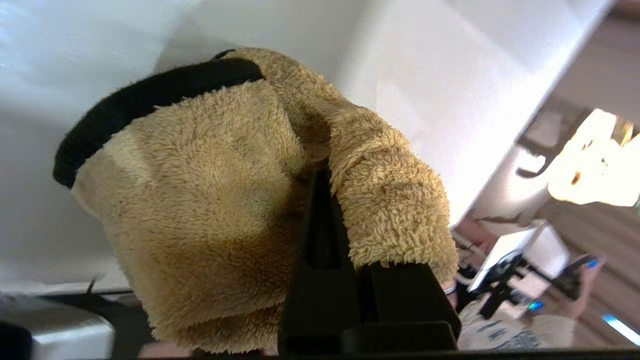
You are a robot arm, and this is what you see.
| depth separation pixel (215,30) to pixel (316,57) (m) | 0.032 |
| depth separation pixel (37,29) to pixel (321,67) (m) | 0.062 |
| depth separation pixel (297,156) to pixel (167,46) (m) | 0.066 |
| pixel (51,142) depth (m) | 0.204 |
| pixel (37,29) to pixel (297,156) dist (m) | 0.171 |
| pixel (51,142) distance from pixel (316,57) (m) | 0.184 |
